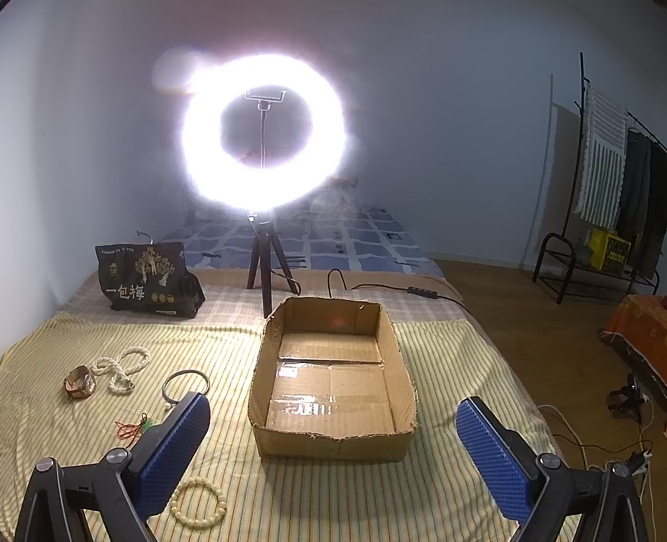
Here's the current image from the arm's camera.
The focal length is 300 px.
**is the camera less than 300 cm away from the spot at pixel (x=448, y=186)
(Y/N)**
Y

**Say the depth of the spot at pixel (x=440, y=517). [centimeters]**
20.4 cm

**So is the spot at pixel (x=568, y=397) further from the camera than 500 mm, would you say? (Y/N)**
Y

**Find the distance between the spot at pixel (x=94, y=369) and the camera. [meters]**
0.345 m

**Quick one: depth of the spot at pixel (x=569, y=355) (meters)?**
0.999 m

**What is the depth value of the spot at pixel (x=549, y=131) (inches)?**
61.3 in

